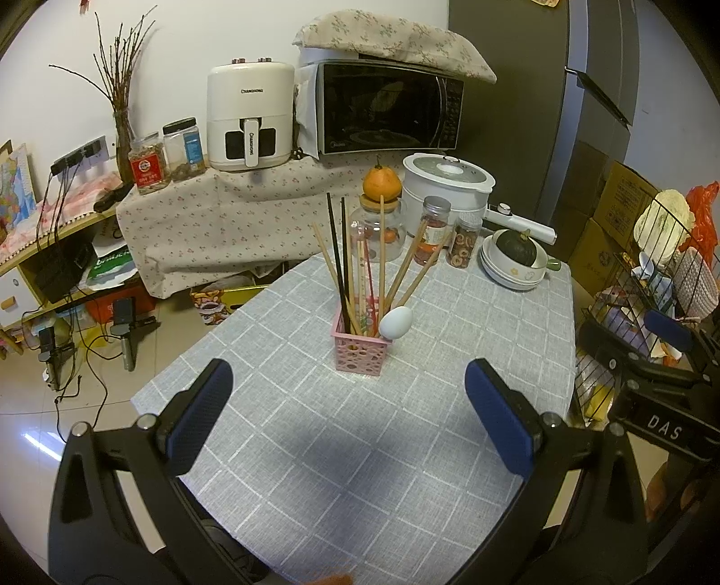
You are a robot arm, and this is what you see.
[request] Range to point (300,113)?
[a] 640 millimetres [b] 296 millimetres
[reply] [a]
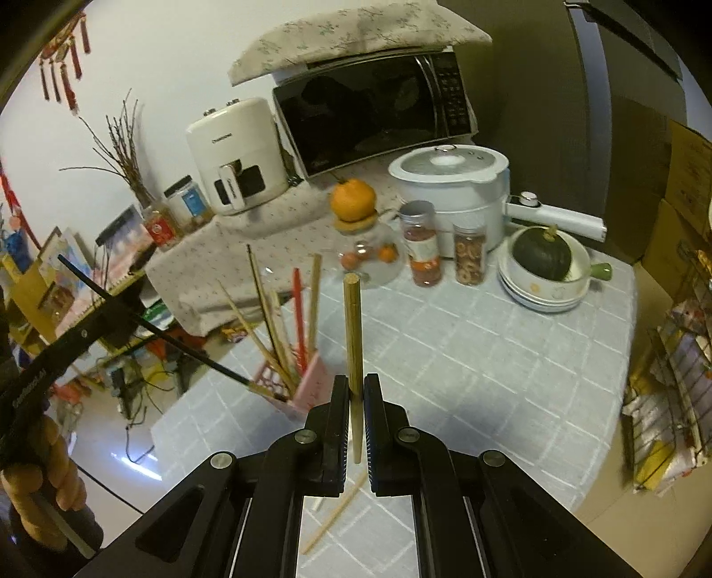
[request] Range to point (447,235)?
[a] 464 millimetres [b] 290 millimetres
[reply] [a]
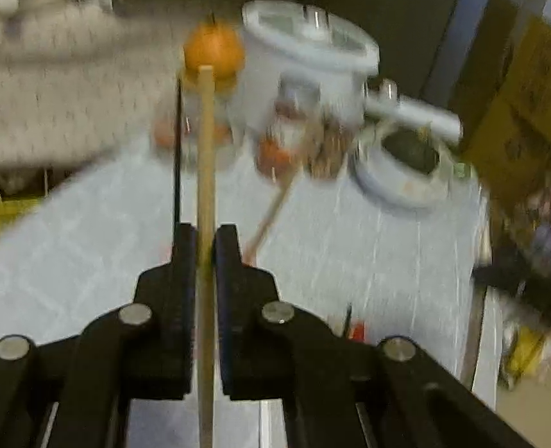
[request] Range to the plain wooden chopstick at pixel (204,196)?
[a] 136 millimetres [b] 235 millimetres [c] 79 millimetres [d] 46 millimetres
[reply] [a]
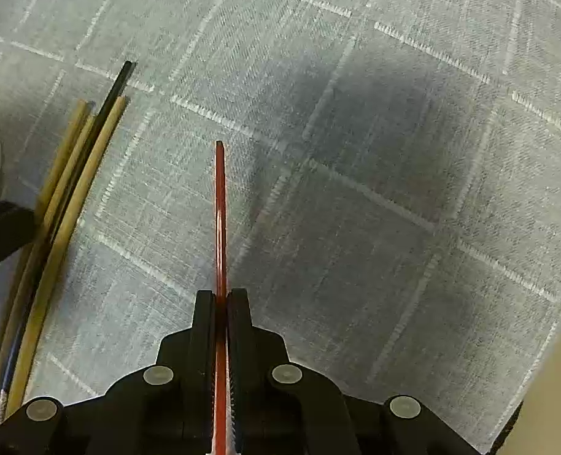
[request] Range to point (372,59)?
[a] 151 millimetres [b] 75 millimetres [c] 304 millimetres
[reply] [a]
